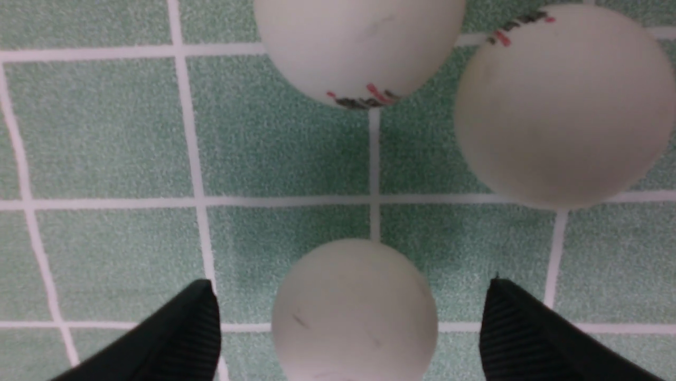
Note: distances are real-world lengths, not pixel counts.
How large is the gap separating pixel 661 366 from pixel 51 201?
7.02 inches

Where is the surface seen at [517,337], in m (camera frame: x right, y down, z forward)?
(0.036, 0.029, 0.097)

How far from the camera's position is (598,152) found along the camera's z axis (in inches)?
3.36

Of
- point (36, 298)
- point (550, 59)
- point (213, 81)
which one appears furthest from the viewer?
point (36, 298)

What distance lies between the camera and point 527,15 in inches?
3.60

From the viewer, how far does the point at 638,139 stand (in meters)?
0.086

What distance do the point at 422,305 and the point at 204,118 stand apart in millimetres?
71

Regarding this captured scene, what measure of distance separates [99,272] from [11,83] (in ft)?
0.181

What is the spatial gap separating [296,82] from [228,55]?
0.033 metres

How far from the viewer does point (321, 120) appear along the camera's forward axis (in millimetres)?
120

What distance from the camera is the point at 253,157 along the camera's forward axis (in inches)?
4.87

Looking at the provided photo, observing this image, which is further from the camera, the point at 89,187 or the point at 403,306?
the point at 89,187

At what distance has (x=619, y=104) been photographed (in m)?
0.083

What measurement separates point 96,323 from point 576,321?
14.0cm

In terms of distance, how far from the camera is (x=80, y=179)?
0.424ft

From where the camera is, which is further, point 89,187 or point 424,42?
point 89,187

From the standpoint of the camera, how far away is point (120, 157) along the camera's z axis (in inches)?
4.97

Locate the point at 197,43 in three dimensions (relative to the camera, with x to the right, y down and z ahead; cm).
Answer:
(-3.4, -3.7, 11.5)

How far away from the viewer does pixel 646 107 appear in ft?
0.278

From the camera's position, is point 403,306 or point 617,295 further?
point 617,295

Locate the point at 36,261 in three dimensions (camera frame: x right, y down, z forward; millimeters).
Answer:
(-88, 19, 138)

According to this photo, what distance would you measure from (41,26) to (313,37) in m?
0.077

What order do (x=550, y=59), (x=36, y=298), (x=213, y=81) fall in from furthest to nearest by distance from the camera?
(x=36, y=298), (x=213, y=81), (x=550, y=59)
